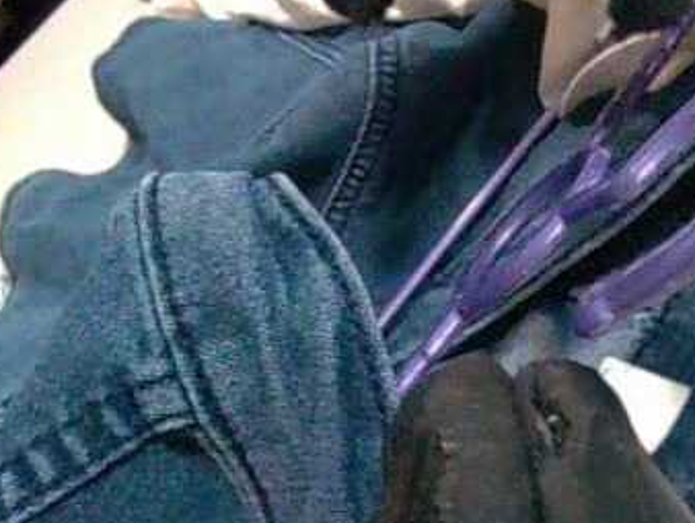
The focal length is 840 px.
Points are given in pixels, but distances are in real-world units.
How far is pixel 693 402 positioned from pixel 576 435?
10.4 cm

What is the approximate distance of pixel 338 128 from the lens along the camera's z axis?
25.3 centimetres

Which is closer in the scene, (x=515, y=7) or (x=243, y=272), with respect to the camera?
(x=243, y=272)

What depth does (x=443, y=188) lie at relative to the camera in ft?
0.831

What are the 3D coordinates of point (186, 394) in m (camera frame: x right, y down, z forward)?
(-0.027, 0.023, 0.147)

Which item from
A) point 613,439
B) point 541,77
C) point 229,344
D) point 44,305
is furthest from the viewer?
point 44,305

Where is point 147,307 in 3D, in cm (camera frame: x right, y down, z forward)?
(-3.4, 0.8, 14.9)

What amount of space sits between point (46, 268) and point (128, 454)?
0.220 metres

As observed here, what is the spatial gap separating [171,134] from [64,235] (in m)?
0.059

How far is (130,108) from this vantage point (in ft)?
1.272

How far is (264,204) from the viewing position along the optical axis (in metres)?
0.153

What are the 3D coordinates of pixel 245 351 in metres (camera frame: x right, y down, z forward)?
(-0.017, 0.016, 0.146)

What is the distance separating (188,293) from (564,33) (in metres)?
0.138

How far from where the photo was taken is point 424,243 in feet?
0.800

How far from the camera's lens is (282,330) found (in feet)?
0.481

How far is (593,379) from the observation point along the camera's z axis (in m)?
0.085

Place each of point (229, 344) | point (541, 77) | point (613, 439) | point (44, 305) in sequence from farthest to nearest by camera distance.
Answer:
point (44, 305), point (541, 77), point (229, 344), point (613, 439)

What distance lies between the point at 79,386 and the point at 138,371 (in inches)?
0.56

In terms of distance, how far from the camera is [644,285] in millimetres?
127

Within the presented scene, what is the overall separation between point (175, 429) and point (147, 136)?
0.245 metres

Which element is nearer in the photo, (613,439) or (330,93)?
(613,439)

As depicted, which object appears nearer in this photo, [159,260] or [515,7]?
[159,260]

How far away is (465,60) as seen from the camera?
260 mm
